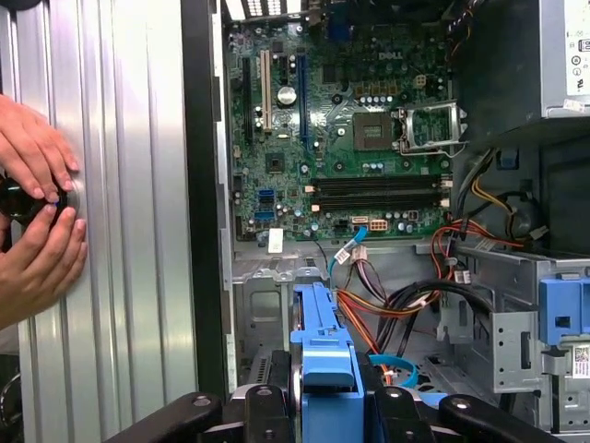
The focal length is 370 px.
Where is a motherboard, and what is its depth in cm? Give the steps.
Pixel: (323, 168)
Edge pixels: (338, 29), (341, 237)
Span in the image = √((341 - 338)² + (237 - 29)²) = 208 px
Actual span ≈ 23.0 cm
Depth = focal length × actual span / span in the image = 370 × 23.0 / 208 = 40.9 cm
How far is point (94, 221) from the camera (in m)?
0.431
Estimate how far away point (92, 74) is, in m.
0.422
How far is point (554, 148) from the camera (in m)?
0.392
